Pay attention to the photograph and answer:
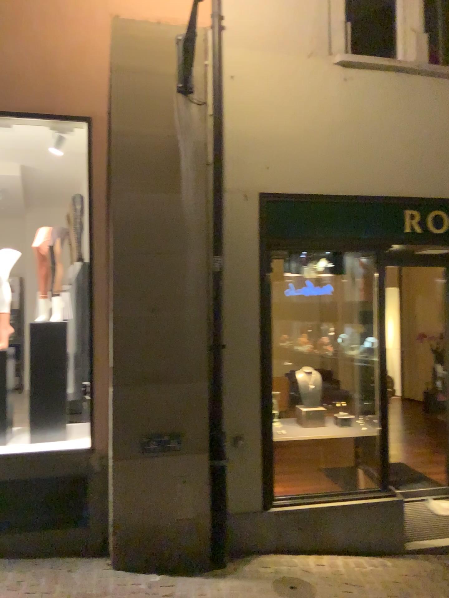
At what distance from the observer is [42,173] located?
489 centimetres

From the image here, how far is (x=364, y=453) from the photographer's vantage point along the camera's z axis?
448cm

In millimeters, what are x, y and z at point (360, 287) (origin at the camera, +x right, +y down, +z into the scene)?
(1324, -50, 4812)

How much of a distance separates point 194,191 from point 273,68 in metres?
1.22

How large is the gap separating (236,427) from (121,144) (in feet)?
7.51

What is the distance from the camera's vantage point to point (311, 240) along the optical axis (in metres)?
4.01

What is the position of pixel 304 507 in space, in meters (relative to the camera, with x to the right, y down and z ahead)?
(0.63, 1.69, 3.91)

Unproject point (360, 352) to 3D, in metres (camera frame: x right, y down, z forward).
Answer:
(1.32, 0.58, 4.81)

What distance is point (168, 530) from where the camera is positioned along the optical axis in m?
3.49

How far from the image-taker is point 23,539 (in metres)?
3.43

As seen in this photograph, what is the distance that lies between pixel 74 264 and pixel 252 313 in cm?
147

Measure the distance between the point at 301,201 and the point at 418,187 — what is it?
41.2 inches

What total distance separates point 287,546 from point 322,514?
372 millimetres

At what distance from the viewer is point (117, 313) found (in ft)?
11.5

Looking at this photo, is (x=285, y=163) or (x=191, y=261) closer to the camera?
(x=191, y=261)

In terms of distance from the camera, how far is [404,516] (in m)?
4.44

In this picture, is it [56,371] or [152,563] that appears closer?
[152,563]

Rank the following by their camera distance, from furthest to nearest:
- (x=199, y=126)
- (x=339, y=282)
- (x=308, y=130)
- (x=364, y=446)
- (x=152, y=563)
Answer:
(x=339, y=282) → (x=364, y=446) → (x=308, y=130) → (x=199, y=126) → (x=152, y=563)

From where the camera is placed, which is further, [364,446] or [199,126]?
[364,446]

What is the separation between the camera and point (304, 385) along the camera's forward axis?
175 inches

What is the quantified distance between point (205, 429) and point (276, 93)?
266 cm

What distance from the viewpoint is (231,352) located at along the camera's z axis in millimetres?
3834

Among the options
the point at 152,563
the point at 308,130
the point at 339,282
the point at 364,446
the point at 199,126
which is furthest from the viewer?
the point at 339,282
